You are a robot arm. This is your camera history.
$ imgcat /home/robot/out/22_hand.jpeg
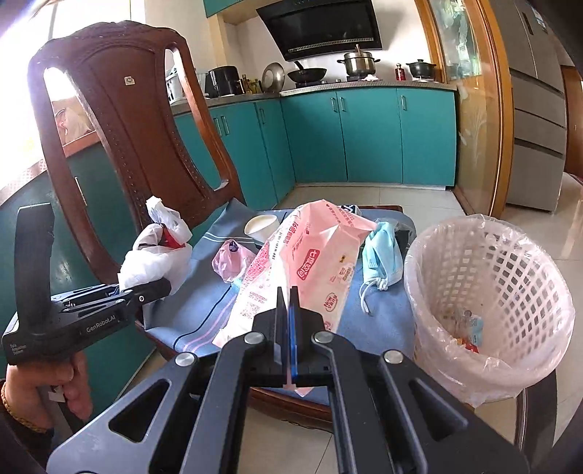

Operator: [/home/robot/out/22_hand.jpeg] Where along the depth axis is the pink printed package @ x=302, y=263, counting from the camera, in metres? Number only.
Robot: 0.130
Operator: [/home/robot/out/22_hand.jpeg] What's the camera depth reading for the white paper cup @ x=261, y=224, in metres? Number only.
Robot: 0.326
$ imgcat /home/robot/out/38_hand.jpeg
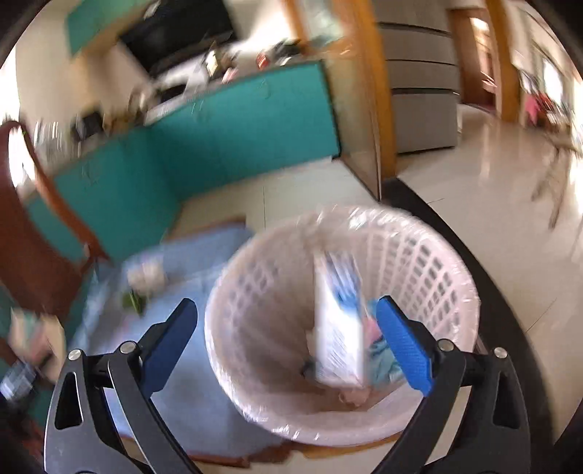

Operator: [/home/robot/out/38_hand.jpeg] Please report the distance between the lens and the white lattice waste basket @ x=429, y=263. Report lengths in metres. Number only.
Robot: 0.232
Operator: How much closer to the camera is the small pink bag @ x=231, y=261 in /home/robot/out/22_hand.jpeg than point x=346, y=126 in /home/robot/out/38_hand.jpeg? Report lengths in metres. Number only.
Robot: 0.896
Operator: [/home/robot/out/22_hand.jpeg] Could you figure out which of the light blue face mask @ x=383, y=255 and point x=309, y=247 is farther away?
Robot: light blue face mask @ x=383, y=255
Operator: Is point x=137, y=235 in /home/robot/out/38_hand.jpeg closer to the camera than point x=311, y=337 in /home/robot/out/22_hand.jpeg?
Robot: No
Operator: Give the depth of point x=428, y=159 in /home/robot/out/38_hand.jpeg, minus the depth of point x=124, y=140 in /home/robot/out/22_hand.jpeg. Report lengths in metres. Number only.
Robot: 1.036
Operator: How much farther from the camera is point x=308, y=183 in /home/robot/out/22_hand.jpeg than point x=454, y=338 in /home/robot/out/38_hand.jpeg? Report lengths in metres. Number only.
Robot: 1.620
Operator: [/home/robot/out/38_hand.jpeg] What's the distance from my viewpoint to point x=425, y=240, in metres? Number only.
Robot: 0.234
